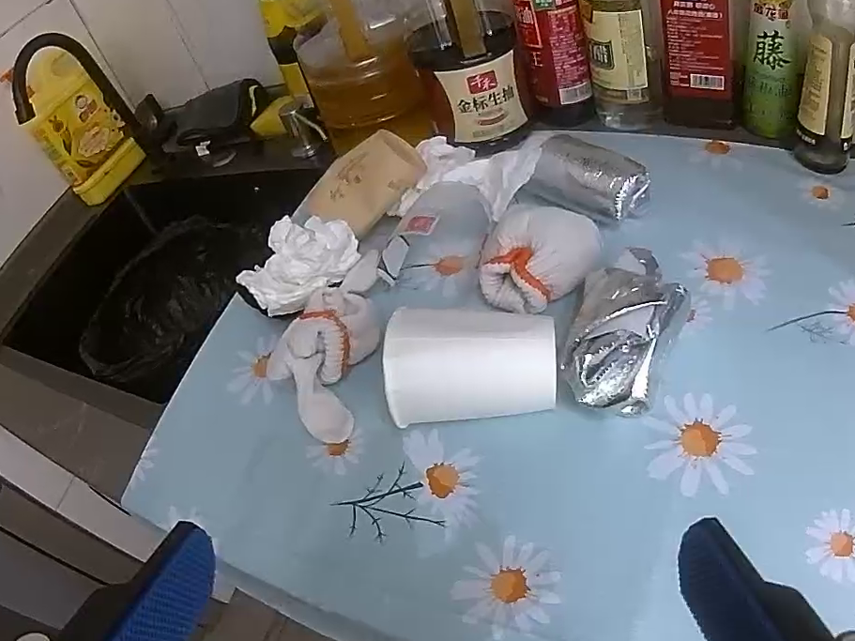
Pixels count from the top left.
Query: Does the yellow detergent bottle at <75, 126> miss out on being the more distant of it and the white tissue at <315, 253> from the lens?
Result: no
Query: From the camera's view, is it untrue that the white tissue is not to the left of the white cup?
Result: yes
Query: On a slide of this picture viewed from its printed side, which way from the white cup is the silver foil packet at <628, 312>, right or left?
Result: right
Query: Should the operator aim the camera further right or left to push the silver foil packet at <628, 312> out of the frame sooner?
Result: left
Query: Which side of the white tissue, right or left in the image, would need padding to protect it from a sideways knock against the yellow detergent bottle at <75, 126>?
Result: left
Query: Would cropping away the left half of this picture keep the yellow detergent bottle at <75, 126> in view?
Result: no
